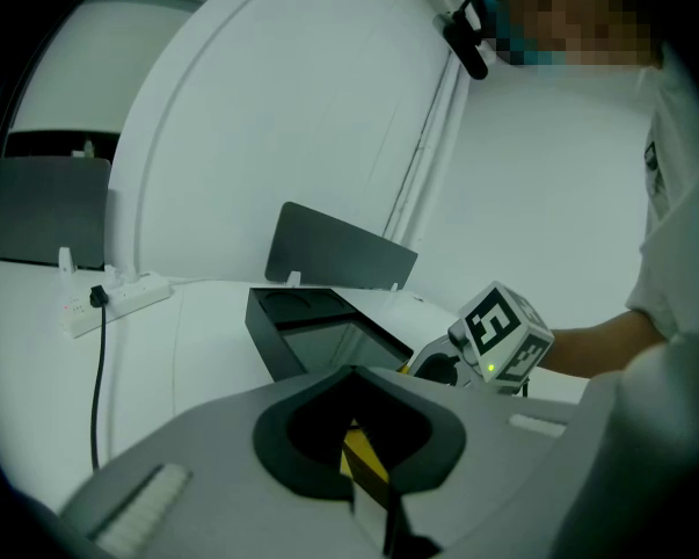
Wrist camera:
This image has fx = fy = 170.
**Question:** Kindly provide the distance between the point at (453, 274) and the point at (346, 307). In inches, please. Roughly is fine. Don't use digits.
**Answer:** thirty-four inches

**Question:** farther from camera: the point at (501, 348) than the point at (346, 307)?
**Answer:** no

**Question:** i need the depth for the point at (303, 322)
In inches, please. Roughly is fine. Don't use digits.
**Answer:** eleven inches

